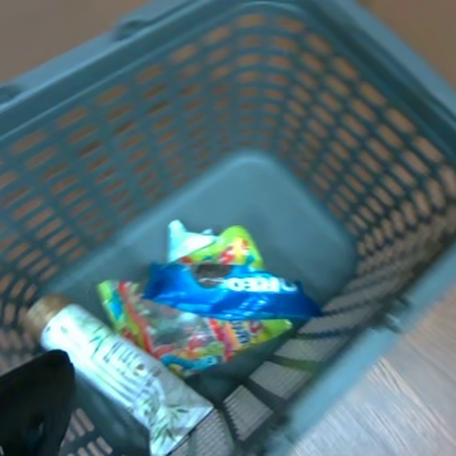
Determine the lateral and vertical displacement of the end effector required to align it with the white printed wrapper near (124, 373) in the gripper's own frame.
The gripper should go 16 cm to the left and 24 cm down.
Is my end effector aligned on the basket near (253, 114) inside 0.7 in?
nope
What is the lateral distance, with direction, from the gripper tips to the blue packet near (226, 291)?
Something like 6 cm to the left.
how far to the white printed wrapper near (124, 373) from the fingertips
Looks like 37 cm.
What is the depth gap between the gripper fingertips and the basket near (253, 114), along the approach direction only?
Estimated 43 cm.
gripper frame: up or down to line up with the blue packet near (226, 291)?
To aim directly at the blue packet near (226, 291), the end effector must shift, in its own frame, down.
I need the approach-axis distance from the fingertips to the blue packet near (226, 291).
Roughly 28 cm ahead of the tips.
